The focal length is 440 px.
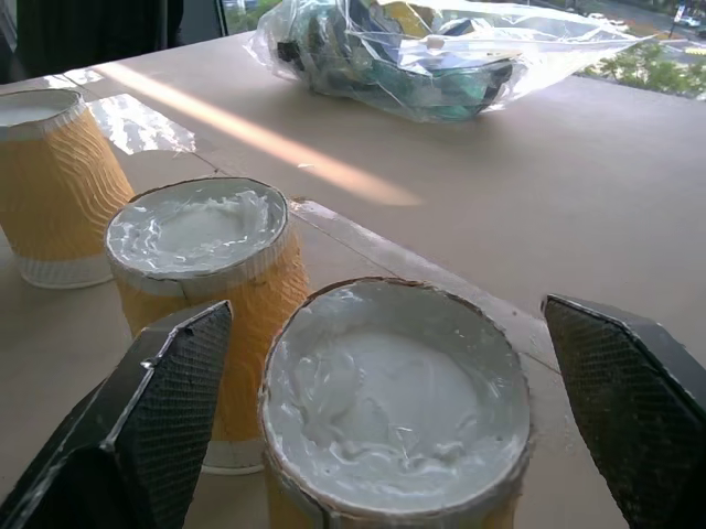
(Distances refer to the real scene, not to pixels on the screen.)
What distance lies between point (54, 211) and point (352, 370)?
0.612 ft

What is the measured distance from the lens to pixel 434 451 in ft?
0.255

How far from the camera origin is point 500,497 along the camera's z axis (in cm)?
7.2

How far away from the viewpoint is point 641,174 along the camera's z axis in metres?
0.280

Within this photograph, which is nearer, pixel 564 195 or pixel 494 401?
pixel 494 401

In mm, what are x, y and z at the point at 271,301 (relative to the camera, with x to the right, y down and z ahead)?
(-21, 10, 124)

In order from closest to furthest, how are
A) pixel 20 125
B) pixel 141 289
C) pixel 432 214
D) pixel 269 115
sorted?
pixel 141 289 → pixel 20 125 → pixel 432 214 → pixel 269 115

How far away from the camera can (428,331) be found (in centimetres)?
9.6

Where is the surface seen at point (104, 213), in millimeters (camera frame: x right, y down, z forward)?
(-119, -25, 214)

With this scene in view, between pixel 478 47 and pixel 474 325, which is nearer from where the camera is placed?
pixel 474 325

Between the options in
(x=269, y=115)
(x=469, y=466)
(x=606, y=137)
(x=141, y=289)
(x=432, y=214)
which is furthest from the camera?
(x=269, y=115)

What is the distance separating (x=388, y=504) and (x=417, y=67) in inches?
13.18

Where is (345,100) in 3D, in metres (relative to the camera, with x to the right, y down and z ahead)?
(-0.001, -0.157, 0.418)

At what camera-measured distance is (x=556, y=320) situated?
9.8cm

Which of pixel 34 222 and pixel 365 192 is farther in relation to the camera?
pixel 365 192

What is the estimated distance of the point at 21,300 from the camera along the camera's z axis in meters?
0.222

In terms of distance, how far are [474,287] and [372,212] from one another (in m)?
0.085

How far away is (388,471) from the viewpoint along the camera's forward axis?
0.075 m

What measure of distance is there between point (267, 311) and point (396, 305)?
0.136 feet

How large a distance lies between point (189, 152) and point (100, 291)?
0.541ft

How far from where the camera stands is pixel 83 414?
0.060m

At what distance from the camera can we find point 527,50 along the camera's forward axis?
0.354 metres

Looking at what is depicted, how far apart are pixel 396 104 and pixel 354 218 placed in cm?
17.2
